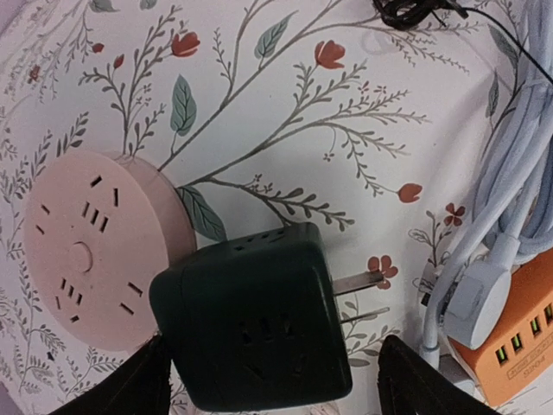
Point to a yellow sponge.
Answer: I can't see the yellow sponge here.
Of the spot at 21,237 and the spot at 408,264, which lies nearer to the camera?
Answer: the spot at 408,264
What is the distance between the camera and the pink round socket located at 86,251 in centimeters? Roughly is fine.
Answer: about 12 centimetres
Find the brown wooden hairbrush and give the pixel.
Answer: This photo doesn't show any brown wooden hairbrush.
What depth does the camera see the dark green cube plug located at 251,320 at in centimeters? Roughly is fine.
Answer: about 8 centimetres
